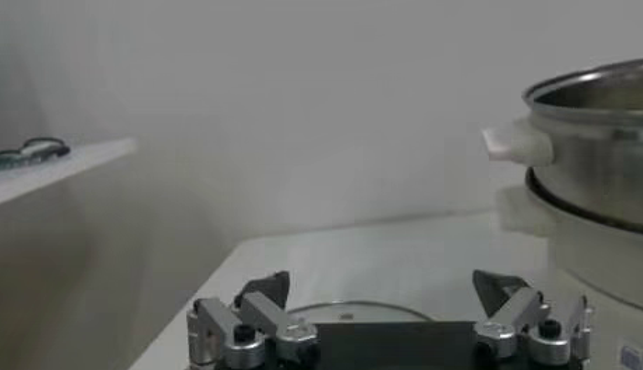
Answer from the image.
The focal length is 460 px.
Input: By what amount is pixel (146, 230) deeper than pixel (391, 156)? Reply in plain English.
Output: It's 12.6 cm farther away.
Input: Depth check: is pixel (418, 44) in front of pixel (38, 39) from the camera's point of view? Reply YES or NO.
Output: YES
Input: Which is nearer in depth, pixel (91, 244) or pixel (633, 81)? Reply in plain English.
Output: Should be pixel (633, 81).
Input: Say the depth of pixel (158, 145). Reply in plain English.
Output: About 79.0 cm.
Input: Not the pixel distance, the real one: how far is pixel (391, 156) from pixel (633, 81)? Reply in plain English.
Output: About 35.8 cm.
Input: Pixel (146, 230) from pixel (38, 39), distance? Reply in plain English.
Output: ~35.7 cm
